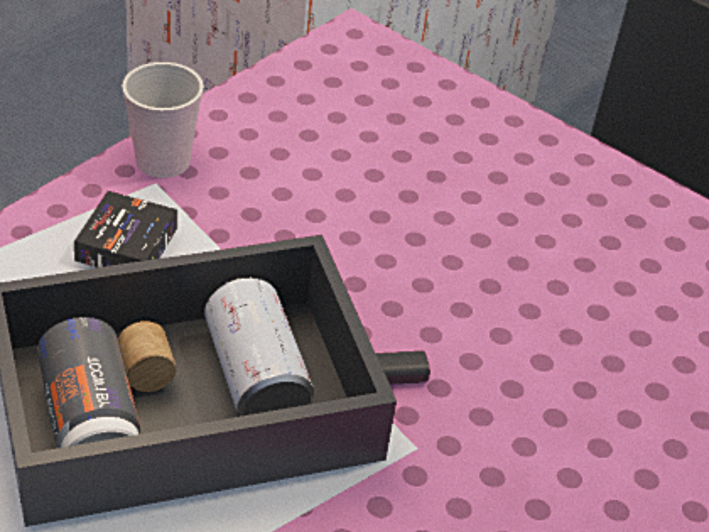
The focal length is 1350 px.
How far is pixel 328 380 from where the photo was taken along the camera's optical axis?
3.873 ft

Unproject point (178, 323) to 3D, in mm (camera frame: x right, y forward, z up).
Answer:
(-159, 1212, -52)

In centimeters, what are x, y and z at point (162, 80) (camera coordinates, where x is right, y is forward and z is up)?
(-19.3, 135.1, 18.8)

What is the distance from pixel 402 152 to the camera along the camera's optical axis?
142.5 centimetres

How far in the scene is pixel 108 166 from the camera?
1.366 meters

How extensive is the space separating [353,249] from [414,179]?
127 mm

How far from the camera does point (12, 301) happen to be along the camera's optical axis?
1130 millimetres

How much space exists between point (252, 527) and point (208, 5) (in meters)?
1.259

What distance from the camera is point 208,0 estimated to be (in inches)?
84.33

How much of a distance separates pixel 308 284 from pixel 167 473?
10.04 inches

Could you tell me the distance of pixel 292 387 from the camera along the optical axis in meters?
1.101

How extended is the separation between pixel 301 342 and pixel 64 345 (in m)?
0.224

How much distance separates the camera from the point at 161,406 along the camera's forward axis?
44.88 inches

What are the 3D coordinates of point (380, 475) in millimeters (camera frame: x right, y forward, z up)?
(21, 1116, -172)

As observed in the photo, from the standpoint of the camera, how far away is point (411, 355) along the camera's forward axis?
118.9 centimetres

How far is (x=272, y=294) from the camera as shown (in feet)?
3.841
